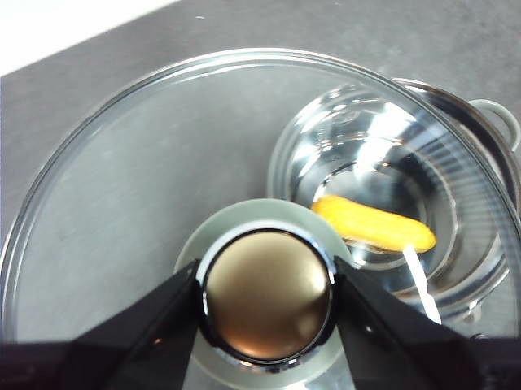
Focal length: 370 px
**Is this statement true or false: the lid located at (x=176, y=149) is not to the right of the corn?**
true

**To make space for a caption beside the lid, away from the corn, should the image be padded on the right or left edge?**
left

